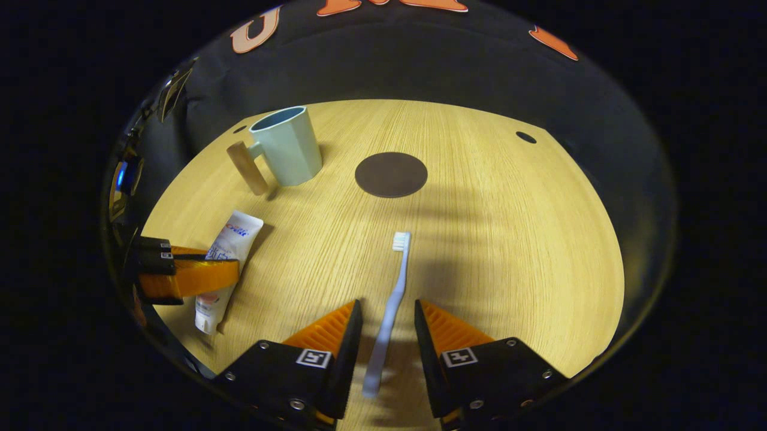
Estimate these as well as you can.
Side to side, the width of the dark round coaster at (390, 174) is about 88 mm.
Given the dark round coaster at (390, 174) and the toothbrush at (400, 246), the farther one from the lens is the dark round coaster.
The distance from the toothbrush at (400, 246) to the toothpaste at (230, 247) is 170 mm.
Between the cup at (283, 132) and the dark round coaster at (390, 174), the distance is 137 mm.
